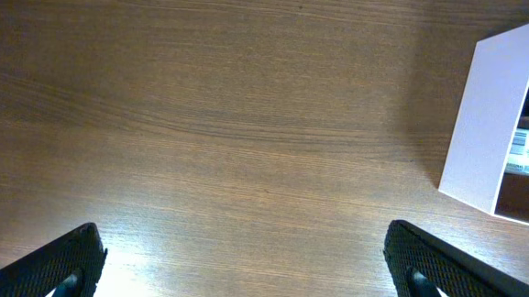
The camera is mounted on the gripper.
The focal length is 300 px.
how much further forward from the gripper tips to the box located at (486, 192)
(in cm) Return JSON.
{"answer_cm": 16.7}

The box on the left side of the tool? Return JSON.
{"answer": false}

